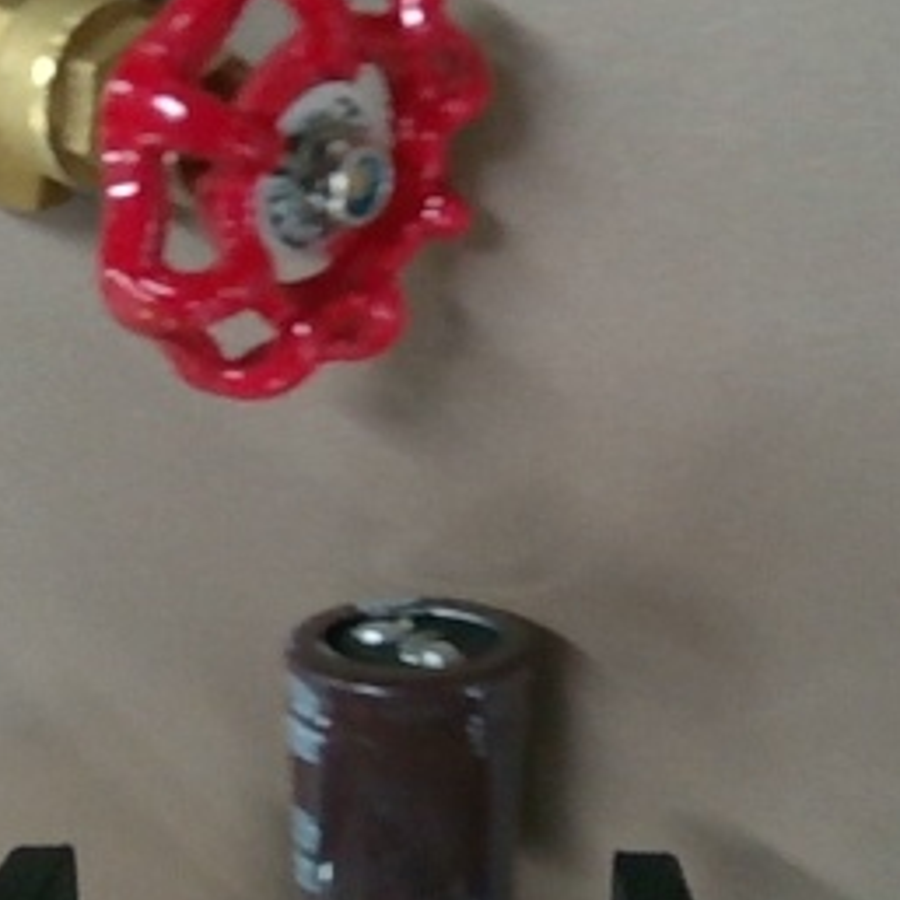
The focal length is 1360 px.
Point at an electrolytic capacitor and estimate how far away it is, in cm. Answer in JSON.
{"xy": [407, 859], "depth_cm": 15.4}
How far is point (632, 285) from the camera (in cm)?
16.1
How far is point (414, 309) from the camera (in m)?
0.170
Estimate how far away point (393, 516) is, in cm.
17.7
